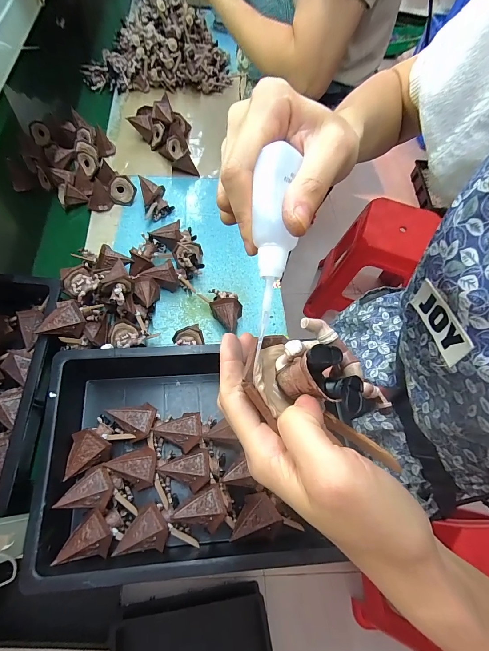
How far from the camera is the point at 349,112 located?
9.14 inches

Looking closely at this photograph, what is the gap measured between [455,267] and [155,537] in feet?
1.475

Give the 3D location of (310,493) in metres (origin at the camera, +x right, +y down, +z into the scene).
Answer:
(0.027, 0.071, 0.122)

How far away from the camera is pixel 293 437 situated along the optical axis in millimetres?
135

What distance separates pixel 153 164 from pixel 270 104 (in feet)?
2.574

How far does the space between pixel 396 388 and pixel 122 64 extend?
3.733ft

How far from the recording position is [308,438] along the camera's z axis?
0.132m

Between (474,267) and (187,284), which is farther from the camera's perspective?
(187,284)

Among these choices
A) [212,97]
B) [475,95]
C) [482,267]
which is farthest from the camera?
[212,97]

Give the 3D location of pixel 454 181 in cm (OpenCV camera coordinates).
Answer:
(18.8, -12.8, 30.6)

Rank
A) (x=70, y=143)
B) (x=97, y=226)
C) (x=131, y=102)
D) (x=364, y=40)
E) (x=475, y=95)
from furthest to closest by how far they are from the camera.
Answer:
(x=131, y=102) → (x=70, y=143) → (x=97, y=226) → (x=364, y=40) → (x=475, y=95)

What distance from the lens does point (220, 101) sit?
0.977 m

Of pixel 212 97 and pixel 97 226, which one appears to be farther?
pixel 212 97

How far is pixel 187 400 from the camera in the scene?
0.521 metres

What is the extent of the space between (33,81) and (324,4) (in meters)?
1.114

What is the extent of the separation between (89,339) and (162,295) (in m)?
0.186

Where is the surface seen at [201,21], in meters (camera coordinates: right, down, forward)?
(-0.153, -0.978, 1.056)

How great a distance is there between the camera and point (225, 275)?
0.678m

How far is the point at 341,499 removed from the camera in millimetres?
116

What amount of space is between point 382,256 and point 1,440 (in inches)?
48.50

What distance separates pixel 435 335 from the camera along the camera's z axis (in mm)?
255

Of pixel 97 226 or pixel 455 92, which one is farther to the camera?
pixel 97 226

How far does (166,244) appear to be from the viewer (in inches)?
25.74
